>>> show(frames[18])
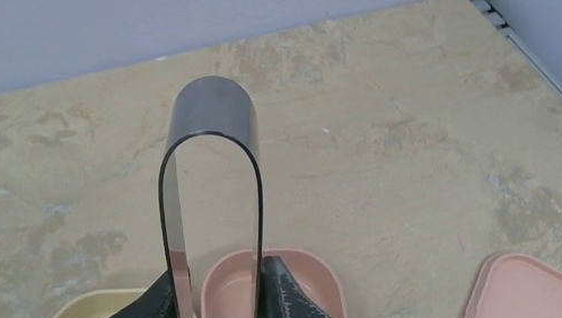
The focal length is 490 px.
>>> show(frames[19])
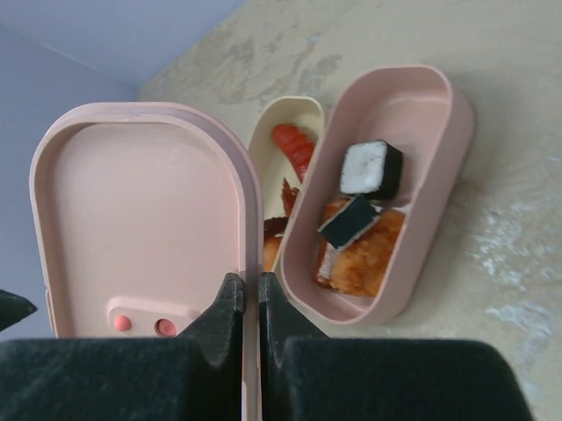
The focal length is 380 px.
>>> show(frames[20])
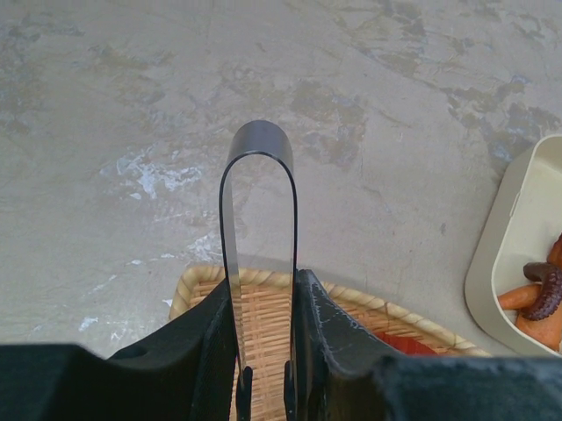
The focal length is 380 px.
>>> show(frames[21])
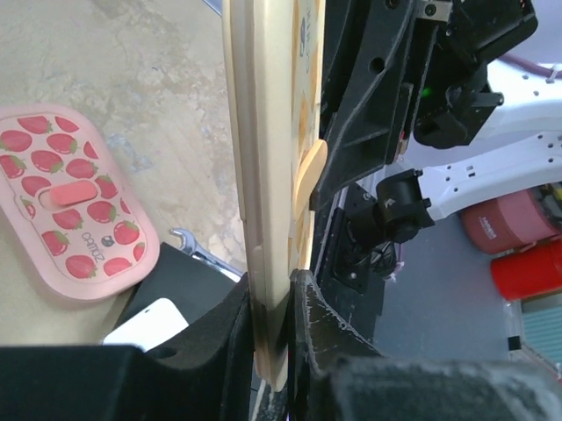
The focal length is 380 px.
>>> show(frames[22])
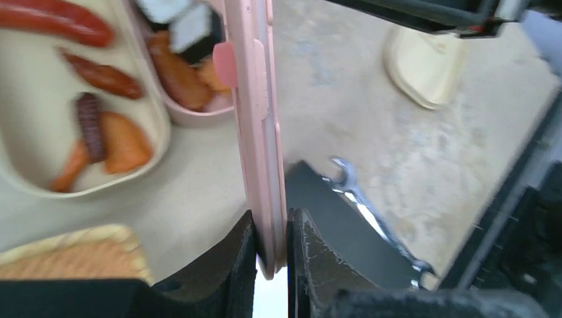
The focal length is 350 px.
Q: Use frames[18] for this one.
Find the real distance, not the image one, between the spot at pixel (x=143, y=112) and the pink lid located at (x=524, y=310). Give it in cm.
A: The distance from the spot at pixel (x=143, y=112) to the pink lid located at (x=524, y=310) is 37.8 cm.
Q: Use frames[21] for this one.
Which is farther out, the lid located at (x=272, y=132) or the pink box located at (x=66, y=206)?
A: Looking at the lid located at (x=272, y=132) and the pink box located at (x=66, y=206), the one further back is the pink box.
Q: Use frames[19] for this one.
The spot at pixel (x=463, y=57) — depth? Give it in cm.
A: The distance between the lens and the spot at pixel (x=463, y=57) is 29.1 cm.
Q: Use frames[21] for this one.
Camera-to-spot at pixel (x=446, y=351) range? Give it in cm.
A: Looking through the camera, the spot at pixel (x=446, y=351) is about 65.0 cm away.
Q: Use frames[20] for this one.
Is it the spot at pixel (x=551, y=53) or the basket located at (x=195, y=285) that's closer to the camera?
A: When the spot at pixel (x=551, y=53) and the basket located at (x=195, y=285) are compared by distance to the camera, the closer is the basket located at (x=195, y=285).
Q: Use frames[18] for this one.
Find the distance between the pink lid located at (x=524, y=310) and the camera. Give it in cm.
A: The scene depth at the pink lid located at (x=524, y=310) is 40.3 cm.
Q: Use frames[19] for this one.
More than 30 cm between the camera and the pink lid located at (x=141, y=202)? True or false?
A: False.
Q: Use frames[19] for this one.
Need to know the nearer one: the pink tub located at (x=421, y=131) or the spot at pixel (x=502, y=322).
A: Comparing the pink tub located at (x=421, y=131) and the spot at pixel (x=502, y=322), the smaller distance from the camera belongs to the spot at pixel (x=502, y=322).
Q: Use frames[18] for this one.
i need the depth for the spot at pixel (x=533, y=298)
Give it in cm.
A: The distance from the camera to the spot at pixel (x=533, y=298) is 41.0 cm.
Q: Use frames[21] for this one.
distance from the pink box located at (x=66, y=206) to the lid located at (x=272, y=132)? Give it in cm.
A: The straight-line distance between the pink box located at (x=66, y=206) and the lid located at (x=272, y=132) is 30.9 cm.
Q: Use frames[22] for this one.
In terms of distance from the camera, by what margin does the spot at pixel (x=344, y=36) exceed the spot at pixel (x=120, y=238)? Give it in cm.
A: Relative to the spot at pixel (x=120, y=238), the spot at pixel (x=344, y=36) is further back by 17.6 cm.
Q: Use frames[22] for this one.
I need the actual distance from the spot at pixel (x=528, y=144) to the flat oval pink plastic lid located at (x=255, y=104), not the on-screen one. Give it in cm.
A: distance from the spot at pixel (x=528, y=144) to the flat oval pink plastic lid located at (x=255, y=104) is roughly 50.9 cm
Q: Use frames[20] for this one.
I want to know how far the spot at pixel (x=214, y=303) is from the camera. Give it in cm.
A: Seen from the camera, the spot at pixel (x=214, y=303) lies at a depth of 10.9 cm.
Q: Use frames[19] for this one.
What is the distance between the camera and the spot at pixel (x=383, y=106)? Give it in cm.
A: Relative to the camera, the spot at pixel (x=383, y=106) sits at a depth of 32.2 cm.
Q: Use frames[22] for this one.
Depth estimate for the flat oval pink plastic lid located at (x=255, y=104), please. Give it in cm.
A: The depth of the flat oval pink plastic lid located at (x=255, y=104) is 10.1 cm.
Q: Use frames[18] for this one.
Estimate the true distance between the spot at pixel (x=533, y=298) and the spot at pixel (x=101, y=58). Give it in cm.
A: distance from the spot at pixel (x=533, y=298) to the spot at pixel (x=101, y=58) is roughly 44.8 cm
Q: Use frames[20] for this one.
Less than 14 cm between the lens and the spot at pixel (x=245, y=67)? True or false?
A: False.
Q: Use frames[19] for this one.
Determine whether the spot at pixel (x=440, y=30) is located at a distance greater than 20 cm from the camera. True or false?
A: True.
